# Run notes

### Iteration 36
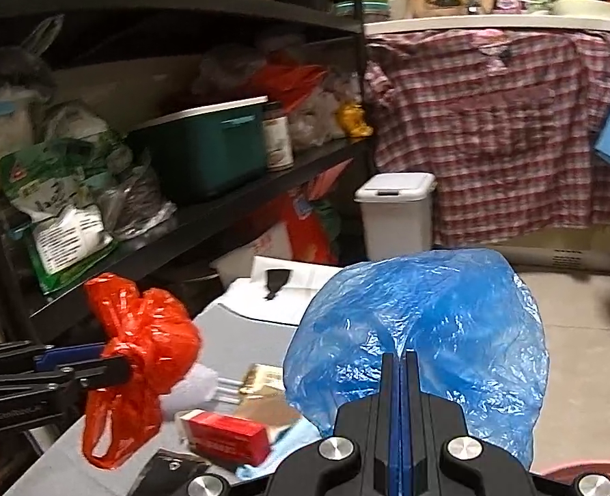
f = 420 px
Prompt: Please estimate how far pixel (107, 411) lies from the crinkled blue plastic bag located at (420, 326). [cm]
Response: ~23.6 cm

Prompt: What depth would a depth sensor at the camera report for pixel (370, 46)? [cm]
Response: ~118.3 cm

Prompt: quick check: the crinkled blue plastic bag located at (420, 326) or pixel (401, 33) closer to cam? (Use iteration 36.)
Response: the crinkled blue plastic bag located at (420, 326)


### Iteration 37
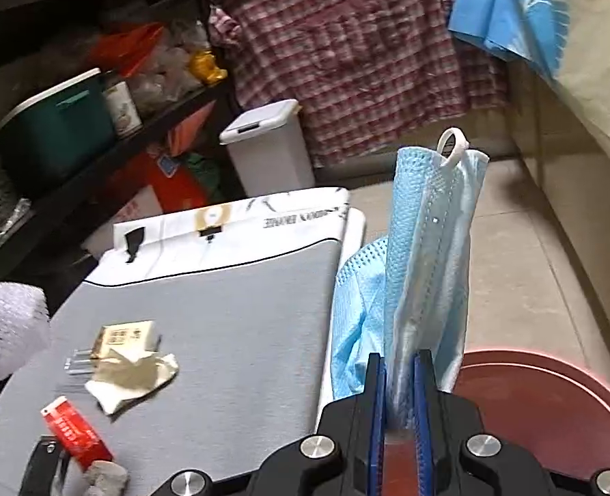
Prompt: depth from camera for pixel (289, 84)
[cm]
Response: ~119.9 cm


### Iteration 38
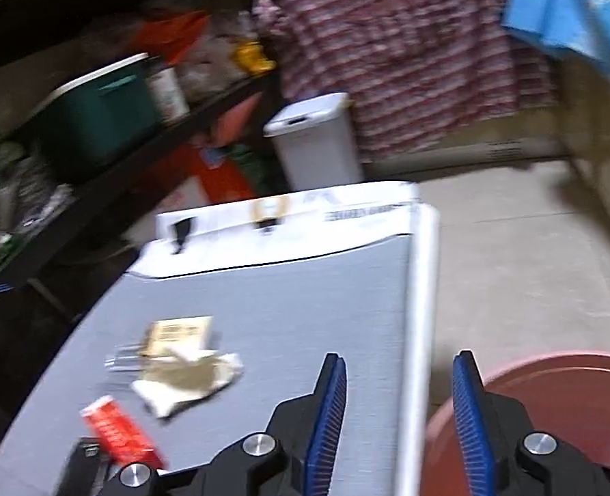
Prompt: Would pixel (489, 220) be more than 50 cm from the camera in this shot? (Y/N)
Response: Y


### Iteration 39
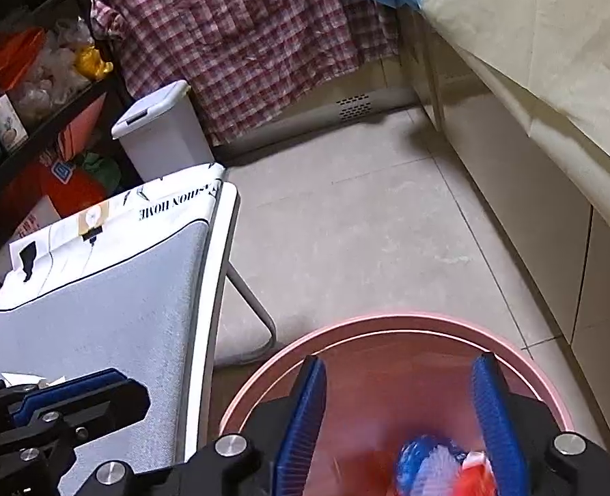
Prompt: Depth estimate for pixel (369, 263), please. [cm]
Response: ~78.4 cm

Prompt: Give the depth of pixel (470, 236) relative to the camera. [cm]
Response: ~74.0 cm

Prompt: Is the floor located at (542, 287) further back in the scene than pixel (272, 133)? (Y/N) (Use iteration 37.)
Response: N

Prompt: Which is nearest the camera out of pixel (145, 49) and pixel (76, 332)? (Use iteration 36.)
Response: pixel (76, 332)

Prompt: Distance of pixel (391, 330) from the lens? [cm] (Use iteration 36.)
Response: ~13.6 cm

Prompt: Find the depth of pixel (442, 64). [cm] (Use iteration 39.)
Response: ~65.7 cm

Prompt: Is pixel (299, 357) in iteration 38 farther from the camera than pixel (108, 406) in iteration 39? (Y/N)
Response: Y

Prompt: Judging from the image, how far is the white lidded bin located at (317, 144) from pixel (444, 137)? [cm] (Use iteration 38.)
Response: ~38.5 cm

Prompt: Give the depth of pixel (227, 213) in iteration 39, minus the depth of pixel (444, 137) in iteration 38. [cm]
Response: -70.3 cm

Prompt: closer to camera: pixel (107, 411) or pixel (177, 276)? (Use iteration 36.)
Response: pixel (107, 411)

